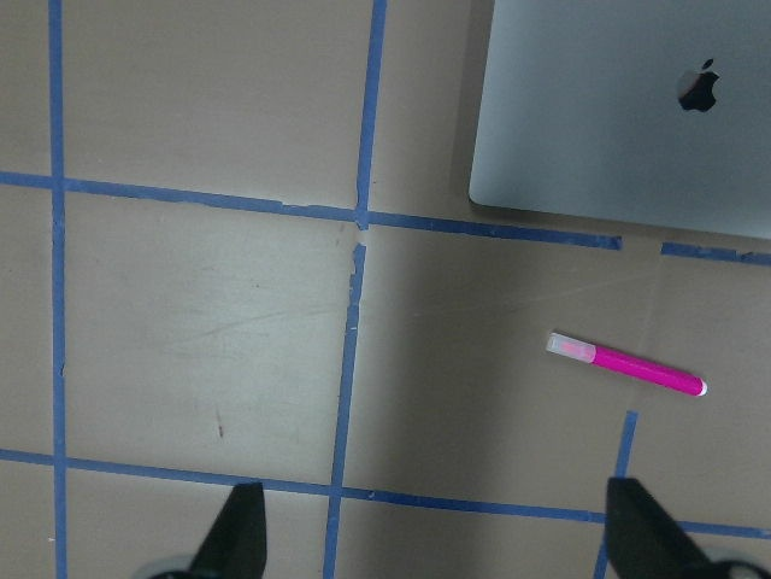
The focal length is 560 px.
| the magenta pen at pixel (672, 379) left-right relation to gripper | right |
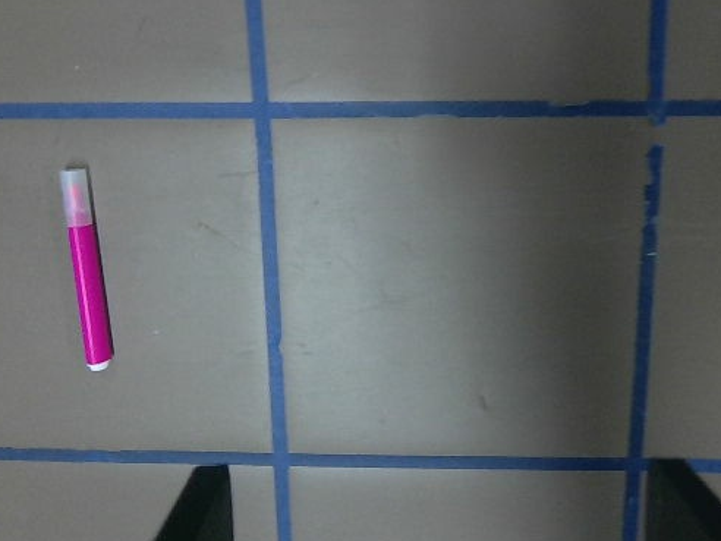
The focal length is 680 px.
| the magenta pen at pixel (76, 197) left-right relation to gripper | left |
